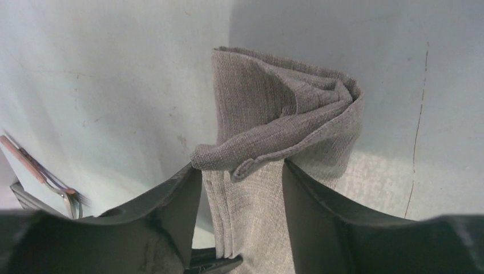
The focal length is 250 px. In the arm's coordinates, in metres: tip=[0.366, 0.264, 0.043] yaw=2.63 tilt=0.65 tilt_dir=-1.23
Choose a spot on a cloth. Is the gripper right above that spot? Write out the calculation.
Cloth: at (289, 102)
Going straight down, the gripper lands at: (241, 165)
Error right in the image ≈ 0.021 m
Error up in the image ≈ 0.040 m
Image right, in the arm's axes = (cos(yaw), sin(yaw)) = (cos(2.63), sin(2.63)) = (-0.872, 0.490)
Image up, in the arm's axes = (-sin(yaw), cos(yaw)) = (-0.490, -0.872)
Move = error right · image right + error up · image up = 0.021 · (-0.872, 0.490) + 0.040 · (-0.490, -0.872) = (-0.038, -0.025) m
New position = tip + move = (0.366, 0.264) + (-0.038, -0.025) = (0.328, 0.239) m
Distance to move = √((-0.038)² + (-0.025)²) = 0.045 m
Lined up (within 0.02 m)? 0.045 ≥ 0.02, so no
